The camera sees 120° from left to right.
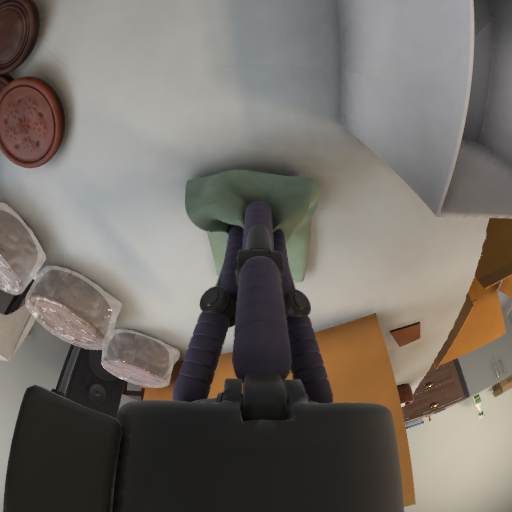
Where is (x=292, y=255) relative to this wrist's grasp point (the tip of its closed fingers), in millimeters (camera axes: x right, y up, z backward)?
(31, -9, -76)

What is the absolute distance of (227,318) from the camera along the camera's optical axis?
10.3 centimetres

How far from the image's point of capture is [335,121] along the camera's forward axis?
0.457 feet

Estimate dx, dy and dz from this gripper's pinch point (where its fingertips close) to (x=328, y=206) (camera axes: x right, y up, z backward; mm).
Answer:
(57, 30, -56)

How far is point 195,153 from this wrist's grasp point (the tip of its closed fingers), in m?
0.080

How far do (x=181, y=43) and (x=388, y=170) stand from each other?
0.170 meters

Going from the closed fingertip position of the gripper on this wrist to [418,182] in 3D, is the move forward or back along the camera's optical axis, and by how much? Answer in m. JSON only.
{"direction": "back", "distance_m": 0.064}

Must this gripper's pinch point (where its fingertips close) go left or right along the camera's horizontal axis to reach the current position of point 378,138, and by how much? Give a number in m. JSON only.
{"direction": "right", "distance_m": 0.054}

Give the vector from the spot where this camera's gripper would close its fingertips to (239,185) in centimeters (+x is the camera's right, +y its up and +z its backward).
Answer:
(-1.1, 3.3, -1.3)

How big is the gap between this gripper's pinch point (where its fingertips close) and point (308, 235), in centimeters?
7.9

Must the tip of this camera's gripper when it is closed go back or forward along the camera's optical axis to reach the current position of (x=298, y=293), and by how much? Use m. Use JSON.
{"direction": "back", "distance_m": 0.024}

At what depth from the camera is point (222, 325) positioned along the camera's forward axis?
98 mm

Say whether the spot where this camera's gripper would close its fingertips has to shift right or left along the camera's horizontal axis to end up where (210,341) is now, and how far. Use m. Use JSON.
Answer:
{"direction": "left", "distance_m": 0.019}

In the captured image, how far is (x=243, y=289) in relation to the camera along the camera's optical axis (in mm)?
69

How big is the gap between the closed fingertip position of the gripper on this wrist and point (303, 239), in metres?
0.075

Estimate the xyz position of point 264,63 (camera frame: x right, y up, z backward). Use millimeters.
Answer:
(5, 116, -115)

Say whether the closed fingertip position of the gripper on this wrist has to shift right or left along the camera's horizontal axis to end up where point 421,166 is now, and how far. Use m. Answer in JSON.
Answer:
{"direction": "right", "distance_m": 0.053}

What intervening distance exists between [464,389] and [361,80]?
9.237 ft

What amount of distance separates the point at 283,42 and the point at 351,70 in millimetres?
44

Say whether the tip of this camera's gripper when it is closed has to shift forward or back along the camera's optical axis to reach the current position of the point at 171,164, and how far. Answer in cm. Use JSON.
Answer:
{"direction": "forward", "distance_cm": 3.1}
